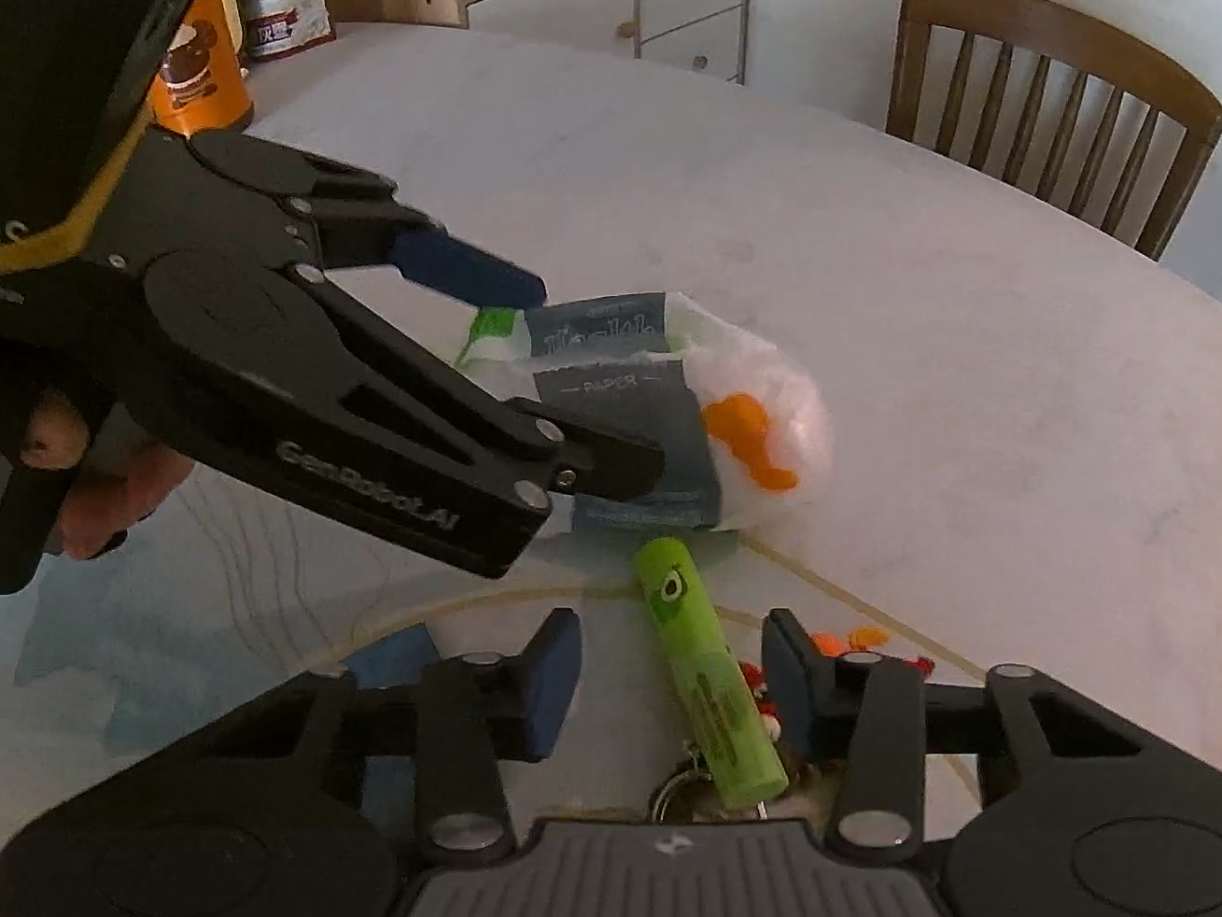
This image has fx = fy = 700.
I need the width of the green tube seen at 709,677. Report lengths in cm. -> 1.8
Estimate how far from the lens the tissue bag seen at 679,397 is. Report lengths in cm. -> 18.6
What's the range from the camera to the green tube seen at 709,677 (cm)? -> 17.0
